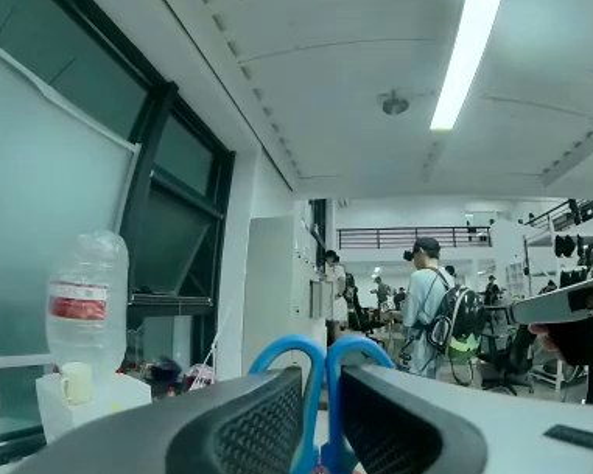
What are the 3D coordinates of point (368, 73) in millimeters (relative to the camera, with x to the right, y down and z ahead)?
(543, -1303, 1626)

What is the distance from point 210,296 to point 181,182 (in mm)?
933

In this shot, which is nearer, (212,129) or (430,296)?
(430,296)

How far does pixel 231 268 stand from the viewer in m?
1.970

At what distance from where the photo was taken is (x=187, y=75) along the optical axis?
1401 mm

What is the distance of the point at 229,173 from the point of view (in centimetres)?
223.4

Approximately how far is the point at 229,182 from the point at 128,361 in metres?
1.749

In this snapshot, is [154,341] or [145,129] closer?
[145,129]

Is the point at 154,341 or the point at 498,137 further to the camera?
the point at 498,137

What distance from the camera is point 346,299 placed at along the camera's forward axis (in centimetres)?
325.2

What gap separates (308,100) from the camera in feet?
6.485

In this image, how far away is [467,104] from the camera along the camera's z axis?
168.1 cm

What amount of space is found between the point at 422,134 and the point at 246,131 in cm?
177.4

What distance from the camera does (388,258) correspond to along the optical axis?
172.81 inches

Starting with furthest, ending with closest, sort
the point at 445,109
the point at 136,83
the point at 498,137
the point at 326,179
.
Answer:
1. the point at 326,179
2. the point at 498,137
3. the point at 445,109
4. the point at 136,83

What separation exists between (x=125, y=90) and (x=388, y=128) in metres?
2.259

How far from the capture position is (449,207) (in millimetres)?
4534

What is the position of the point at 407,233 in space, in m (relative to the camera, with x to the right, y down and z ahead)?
(2.228, -0.086, 4.463)

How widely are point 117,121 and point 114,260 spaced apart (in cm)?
110.3

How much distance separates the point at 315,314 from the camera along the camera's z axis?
6.997 feet

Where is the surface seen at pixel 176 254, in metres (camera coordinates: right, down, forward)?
(-0.952, 0.125, 1.769)

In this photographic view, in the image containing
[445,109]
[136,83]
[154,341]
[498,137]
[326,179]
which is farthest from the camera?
[326,179]

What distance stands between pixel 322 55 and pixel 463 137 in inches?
66.90
